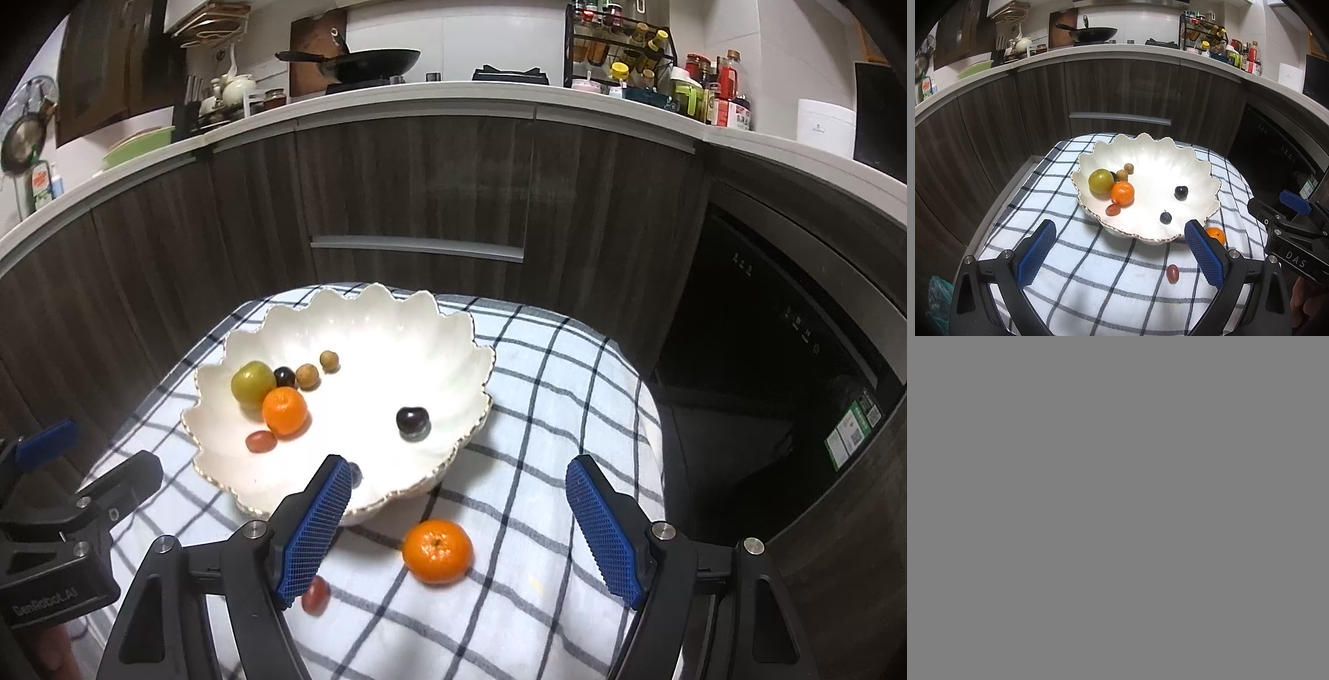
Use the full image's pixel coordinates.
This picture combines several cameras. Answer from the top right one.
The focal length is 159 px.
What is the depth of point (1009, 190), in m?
0.900
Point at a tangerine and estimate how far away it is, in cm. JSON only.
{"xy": [1122, 193], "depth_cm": 28.3}
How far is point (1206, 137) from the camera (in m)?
0.811
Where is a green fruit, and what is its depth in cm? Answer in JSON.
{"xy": [1100, 181], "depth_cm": 28.4}
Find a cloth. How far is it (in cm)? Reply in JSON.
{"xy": [1076, 279], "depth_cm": 19.3}
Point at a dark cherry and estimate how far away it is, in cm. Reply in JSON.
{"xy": [1180, 193], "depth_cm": 30.4}
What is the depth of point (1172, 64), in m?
0.592
